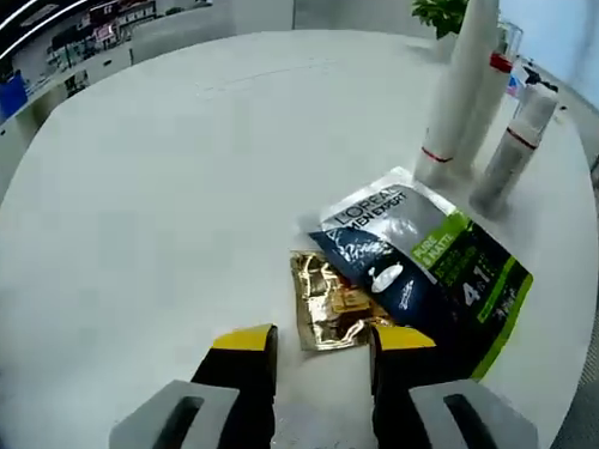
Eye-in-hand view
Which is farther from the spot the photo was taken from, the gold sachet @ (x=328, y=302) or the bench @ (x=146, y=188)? Probably the bench.
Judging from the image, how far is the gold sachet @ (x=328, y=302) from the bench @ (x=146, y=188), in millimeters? About 184 millimeters apart.
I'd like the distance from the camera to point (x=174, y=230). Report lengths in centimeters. Close to 17.0 centimeters.
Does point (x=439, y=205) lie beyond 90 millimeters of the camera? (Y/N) Y
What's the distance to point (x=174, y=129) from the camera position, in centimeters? Estimated at 26.4 centimeters.
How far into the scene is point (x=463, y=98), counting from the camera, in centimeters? It's 13.5 centimeters away.
